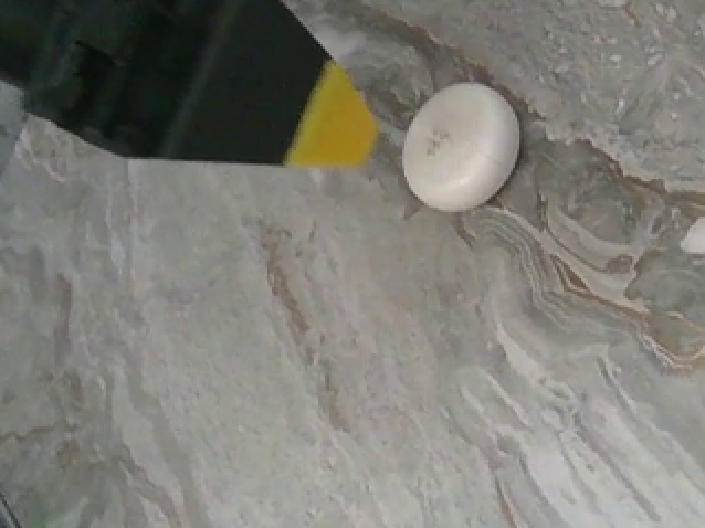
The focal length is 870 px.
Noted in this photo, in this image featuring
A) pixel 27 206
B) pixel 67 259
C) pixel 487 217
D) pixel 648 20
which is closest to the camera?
pixel 648 20

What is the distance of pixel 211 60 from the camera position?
258 mm

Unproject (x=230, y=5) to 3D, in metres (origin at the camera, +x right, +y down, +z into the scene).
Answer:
(-0.034, -0.074, 0.257)

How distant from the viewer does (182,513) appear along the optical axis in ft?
1.333

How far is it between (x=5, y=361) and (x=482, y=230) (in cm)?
37.2

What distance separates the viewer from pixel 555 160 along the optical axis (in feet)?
1.013

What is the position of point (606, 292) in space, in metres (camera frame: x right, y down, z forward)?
(0.084, 0.010, 0.278)

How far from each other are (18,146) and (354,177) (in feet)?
1.173

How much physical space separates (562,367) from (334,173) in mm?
156

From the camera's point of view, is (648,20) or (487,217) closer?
(648,20)

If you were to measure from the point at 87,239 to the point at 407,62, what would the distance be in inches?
9.99

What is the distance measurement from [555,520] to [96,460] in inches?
11.11

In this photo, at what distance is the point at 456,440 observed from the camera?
30.7 centimetres

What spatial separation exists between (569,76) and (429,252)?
86 millimetres

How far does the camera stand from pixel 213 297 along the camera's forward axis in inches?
17.16

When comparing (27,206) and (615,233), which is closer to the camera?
(615,233)

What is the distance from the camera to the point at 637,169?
283 mm

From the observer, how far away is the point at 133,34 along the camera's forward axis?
252mm

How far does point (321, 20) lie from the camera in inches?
17.18

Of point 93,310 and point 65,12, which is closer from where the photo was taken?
point 65,12

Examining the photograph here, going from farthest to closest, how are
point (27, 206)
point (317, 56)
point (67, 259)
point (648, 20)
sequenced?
1. point (27, 206)
2. point (67, 259)
3. point (648, 20)
4. point (317, 56)

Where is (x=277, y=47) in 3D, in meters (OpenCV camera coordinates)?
(-0.021, -0.064, 0.264)

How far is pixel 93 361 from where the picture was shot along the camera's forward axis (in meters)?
0.499
